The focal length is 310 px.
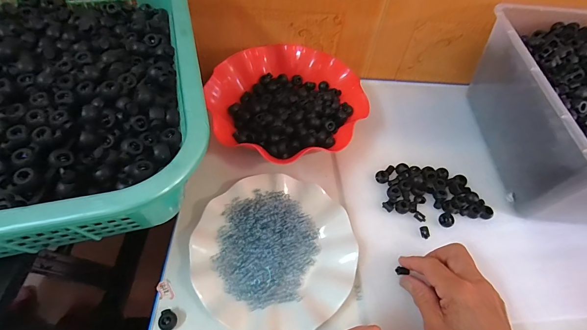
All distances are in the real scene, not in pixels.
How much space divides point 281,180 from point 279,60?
8.32 inches

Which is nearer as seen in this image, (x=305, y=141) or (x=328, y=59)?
(x=305, y=141)

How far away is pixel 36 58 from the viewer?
0.297 m

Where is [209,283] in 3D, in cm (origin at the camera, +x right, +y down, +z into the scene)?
(-8.8, 12.6, 32.7)

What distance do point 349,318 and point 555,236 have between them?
0.290 meters

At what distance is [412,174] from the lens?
422mm

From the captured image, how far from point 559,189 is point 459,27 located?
0.289 m

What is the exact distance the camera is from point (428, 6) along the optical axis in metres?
0.460

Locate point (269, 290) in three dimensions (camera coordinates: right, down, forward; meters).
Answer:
(-0.026, 0.133, 0.329)

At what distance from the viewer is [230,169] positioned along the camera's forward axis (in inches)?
17.02

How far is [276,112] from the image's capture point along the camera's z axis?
0.444 meters

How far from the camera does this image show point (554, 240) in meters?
0.391

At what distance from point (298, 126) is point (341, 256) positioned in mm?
180

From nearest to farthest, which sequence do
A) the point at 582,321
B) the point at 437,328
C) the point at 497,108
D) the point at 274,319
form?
1. the point at 437,328
2. the point at 274,319
3. the point at 582,321
4. the point at 497,108

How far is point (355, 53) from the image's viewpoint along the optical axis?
0.526m

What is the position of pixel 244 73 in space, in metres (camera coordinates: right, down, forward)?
(-0.077, -0.145, 0.489)

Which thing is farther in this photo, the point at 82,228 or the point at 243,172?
the point at 243,172

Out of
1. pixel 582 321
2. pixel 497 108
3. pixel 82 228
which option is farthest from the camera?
pixel 497 108

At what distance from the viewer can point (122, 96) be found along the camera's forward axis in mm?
275

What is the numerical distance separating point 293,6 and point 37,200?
0.395 m

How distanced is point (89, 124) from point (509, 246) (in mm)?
482

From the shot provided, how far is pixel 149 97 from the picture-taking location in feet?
0.901

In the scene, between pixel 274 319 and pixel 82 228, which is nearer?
pixel 82 228
